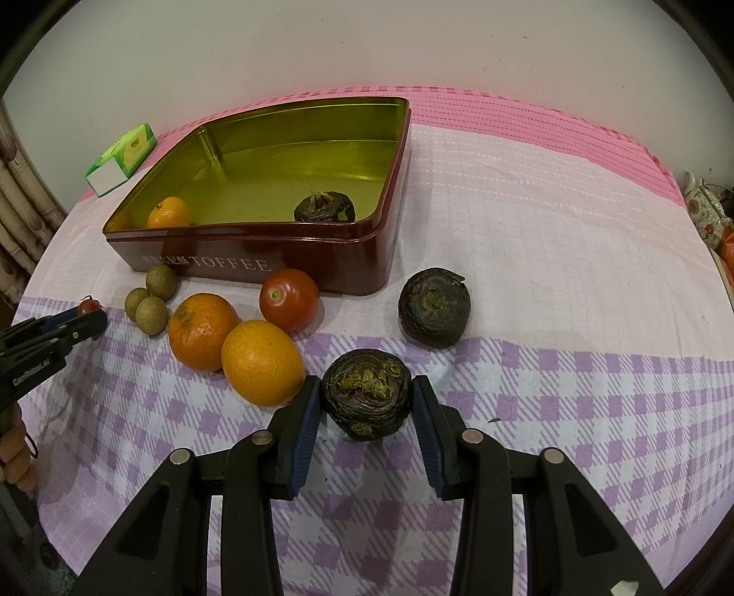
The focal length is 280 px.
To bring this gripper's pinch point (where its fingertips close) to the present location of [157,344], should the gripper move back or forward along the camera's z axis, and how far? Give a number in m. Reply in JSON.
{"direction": "forward", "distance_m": 0.022}

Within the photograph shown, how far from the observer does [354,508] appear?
0.102 meters

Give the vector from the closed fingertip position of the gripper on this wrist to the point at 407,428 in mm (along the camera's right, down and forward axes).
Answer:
(18, 16, -12)

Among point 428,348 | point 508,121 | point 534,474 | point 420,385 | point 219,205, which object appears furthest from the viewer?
point 508,121

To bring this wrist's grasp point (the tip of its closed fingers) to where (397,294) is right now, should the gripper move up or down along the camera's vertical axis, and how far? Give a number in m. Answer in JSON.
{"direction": "up", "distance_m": 0.046}

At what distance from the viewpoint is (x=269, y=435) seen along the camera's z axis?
0.255 ft

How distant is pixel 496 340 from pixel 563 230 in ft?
0.385

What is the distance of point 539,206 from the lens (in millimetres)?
183

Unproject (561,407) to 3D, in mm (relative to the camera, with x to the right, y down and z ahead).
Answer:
(101, 49, 113)

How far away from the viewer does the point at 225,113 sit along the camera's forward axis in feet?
1.192

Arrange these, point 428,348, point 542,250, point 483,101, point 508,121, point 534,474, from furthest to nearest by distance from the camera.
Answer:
point 483,101 → point 508,121 → point 542,250 → point 428,348 → point 534,474

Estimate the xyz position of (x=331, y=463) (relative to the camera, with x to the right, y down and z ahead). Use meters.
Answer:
(-0.015, 0.069, 0.114)

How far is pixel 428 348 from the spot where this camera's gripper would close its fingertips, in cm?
3.5

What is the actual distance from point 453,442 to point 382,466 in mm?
49

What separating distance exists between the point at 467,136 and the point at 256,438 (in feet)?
1.018

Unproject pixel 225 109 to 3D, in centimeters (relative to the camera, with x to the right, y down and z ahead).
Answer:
(-25.4, -36.9, 37.2)

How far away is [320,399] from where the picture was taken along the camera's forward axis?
0.113 m

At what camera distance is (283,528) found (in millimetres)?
98

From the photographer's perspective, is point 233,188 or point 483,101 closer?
point 233,188

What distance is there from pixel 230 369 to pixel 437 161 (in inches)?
8.82

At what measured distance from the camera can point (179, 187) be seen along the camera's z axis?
236 mm

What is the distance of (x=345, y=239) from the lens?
0.390 ft

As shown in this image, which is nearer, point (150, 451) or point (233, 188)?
point (150, 451)

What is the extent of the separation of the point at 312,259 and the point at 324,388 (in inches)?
2.41

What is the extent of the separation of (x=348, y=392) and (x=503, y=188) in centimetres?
19.8

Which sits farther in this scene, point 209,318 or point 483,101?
point 483,101

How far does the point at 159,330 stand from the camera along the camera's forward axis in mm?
150
